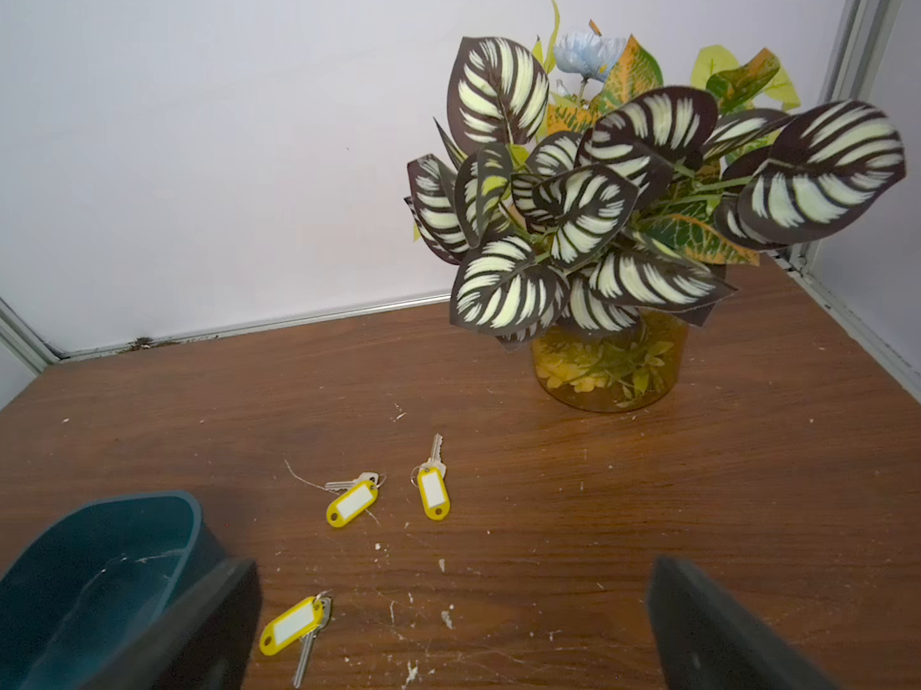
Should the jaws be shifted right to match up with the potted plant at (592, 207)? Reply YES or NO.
YES.
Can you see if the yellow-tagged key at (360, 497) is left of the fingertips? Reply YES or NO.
YES.
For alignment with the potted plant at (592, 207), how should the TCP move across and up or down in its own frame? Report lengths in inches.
The gripper should go 2.7 in right and 2.0 in up.
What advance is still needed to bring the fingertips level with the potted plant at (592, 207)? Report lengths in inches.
5.9 in ahead.
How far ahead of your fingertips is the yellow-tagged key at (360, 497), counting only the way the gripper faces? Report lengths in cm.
Estimated 22.9 cm.
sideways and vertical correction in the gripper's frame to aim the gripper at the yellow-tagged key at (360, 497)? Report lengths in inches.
Go 3.1 in left and 8.1 in down.
